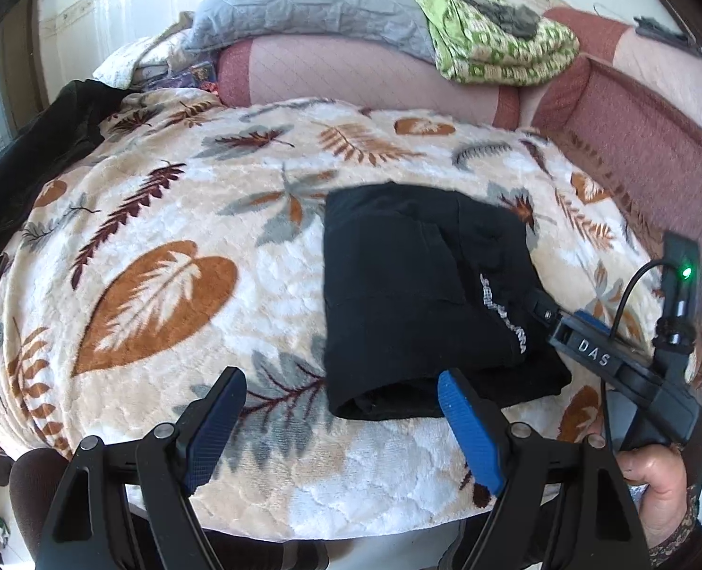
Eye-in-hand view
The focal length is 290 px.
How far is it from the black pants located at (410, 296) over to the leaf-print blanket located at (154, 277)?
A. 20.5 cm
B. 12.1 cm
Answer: A. 20.5 cm
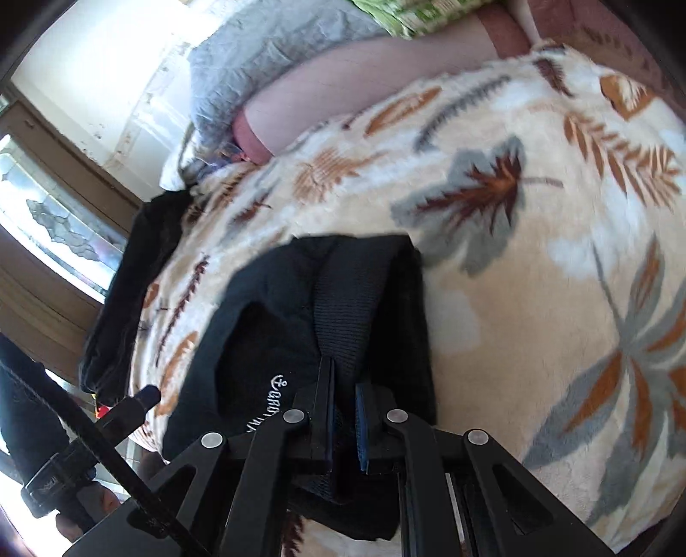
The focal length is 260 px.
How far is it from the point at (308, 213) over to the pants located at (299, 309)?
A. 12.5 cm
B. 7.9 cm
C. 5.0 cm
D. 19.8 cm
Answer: D. 19.8 cm
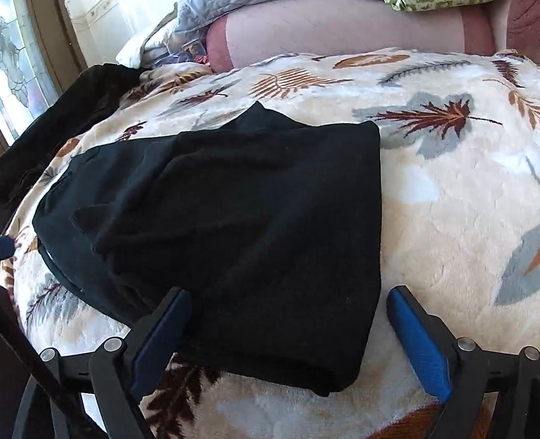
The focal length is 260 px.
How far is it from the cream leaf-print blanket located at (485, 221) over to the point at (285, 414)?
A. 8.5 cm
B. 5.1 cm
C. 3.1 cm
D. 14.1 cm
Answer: D. 14.1 cm
